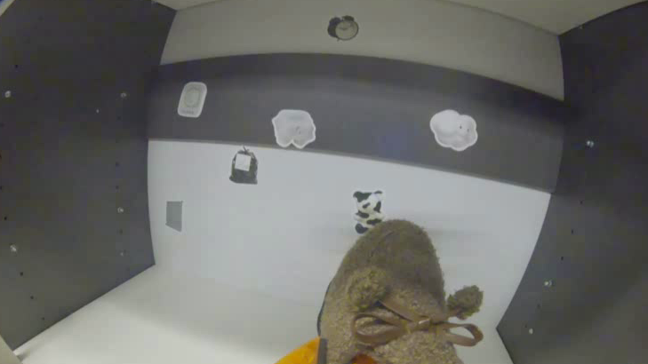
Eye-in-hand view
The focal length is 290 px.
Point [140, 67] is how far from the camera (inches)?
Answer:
about 10.9 in
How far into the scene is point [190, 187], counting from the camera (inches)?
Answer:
about 12.7 in
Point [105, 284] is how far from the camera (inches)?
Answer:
about 10.0 in
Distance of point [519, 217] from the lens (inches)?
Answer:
about 9.9 in
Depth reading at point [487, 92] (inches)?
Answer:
about 9.6 in
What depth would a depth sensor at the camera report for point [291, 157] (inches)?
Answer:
about 11.7 in
